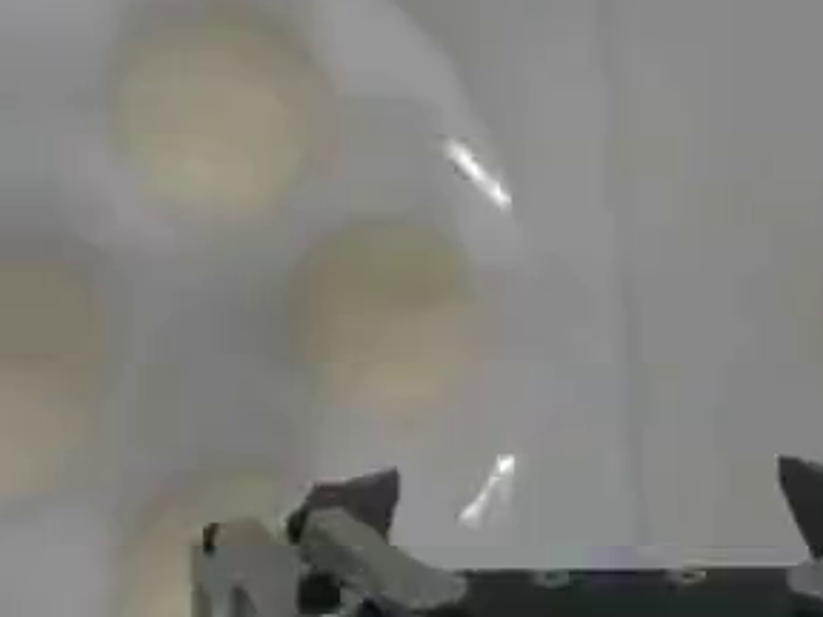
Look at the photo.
**Not the length, the width: how wide is the round white dough bun at column 224, row 92?**
About 3.2 inches.

**Depth reading at the round white dough bun at column 224, row 92?**
About 13.9 inches.

